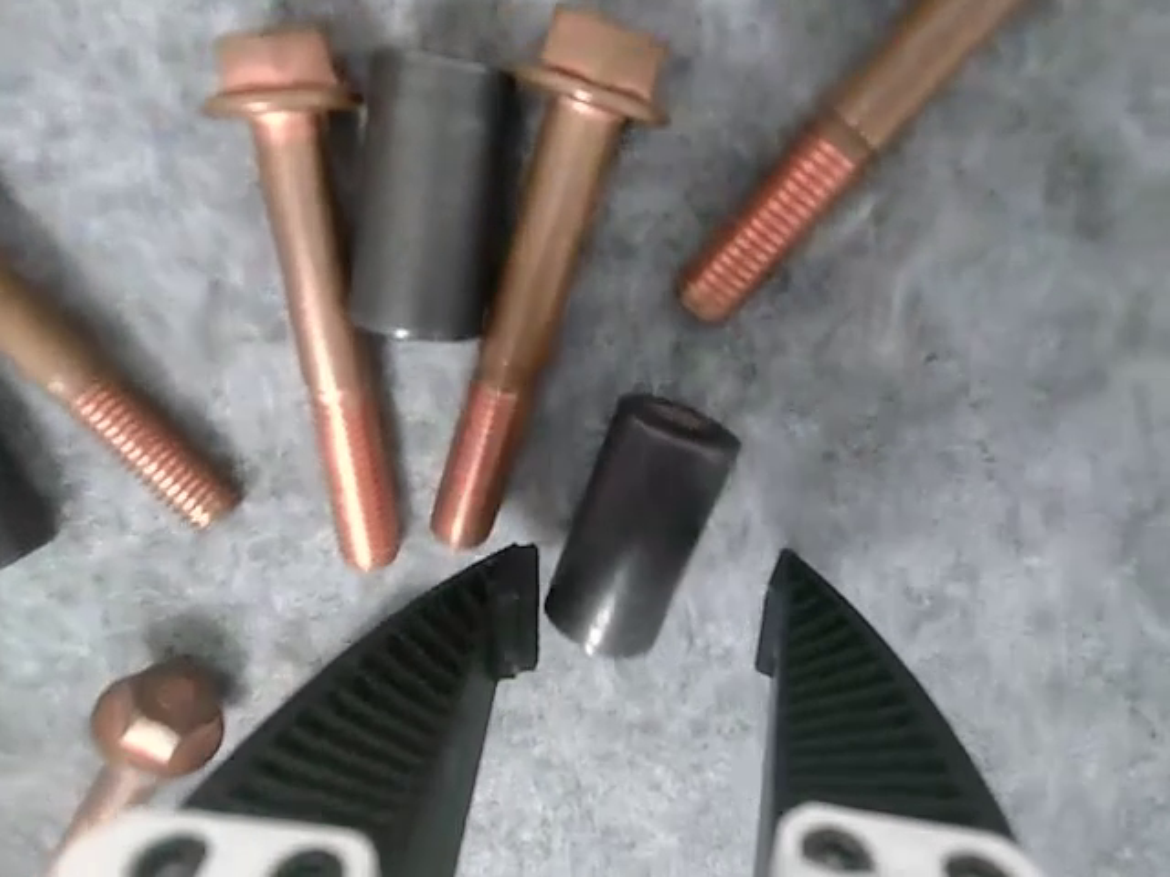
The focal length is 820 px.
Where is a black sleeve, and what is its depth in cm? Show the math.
Location: (642, 519)
Opposite edges: (580, 644), (688, 406)
Size in the image = sqrt((688 - 580)^2 + (644 - 406)^2) = 261 px
True size: about 3.7 cm
Depth = focal length * true size / size in the image = 820 * 3.7 / 261 = 11.6 cm
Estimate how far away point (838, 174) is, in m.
0.102
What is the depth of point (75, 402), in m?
0.121
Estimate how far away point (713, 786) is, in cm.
14.2
